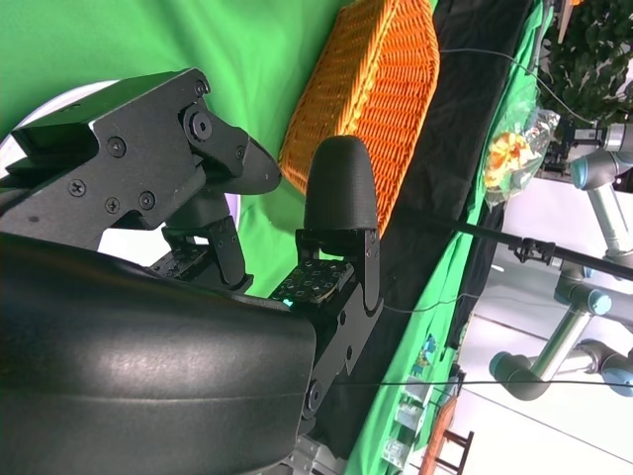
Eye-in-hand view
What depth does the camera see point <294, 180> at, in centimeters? 41.7
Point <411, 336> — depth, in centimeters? 87.2
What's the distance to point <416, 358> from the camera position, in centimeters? 91.1
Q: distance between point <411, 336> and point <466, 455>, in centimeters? 42.8
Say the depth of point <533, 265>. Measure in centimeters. 146.7
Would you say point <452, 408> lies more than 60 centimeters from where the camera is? yes
